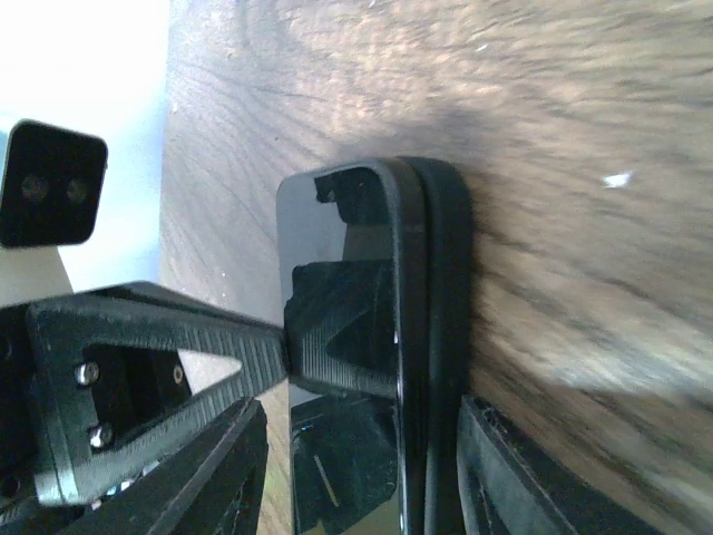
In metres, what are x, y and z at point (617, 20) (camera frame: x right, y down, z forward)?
(0.043, -0.040, 0.070)

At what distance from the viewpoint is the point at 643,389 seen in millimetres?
69

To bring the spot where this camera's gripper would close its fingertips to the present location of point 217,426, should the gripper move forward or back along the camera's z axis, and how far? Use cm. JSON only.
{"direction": "back", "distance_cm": 1.9}

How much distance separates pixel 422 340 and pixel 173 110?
14.50 inches

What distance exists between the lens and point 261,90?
203 millimetres

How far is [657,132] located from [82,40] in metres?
0.502

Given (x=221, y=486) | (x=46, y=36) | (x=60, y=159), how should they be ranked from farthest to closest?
(x=46, y=36), (x=60, y=159), (x=221, y=486)

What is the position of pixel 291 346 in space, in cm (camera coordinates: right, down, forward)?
(-2.1, 2.6, 14.3)

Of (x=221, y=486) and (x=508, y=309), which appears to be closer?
(x=221, y=486)

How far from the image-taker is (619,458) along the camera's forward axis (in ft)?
0.236

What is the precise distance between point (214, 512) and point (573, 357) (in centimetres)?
6.6

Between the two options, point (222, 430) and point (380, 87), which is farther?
point (380, 87)

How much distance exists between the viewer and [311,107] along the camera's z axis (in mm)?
161

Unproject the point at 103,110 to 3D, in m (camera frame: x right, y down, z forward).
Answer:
(-0.259, -0.162, 0.444)

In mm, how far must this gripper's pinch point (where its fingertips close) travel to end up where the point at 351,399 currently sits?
16

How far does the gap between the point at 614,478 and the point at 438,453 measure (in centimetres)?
3.3

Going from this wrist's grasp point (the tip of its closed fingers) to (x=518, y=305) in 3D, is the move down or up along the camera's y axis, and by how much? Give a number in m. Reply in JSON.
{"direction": "up", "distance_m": 0.027}

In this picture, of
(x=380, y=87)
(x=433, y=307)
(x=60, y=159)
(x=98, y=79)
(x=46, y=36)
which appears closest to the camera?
(x=433, y=307)

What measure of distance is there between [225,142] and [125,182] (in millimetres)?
297

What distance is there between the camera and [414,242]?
0.090 metres

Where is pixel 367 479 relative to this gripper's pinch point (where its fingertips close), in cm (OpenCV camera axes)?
(0.2, 1.8, 1.2)

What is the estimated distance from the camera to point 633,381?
7.0 cm

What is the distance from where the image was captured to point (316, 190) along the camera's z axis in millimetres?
125

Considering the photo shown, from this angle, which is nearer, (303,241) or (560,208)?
(560,208)

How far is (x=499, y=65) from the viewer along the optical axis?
0.090 metres

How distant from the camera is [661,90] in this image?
0.213 ft

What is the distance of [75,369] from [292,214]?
8.2 cm
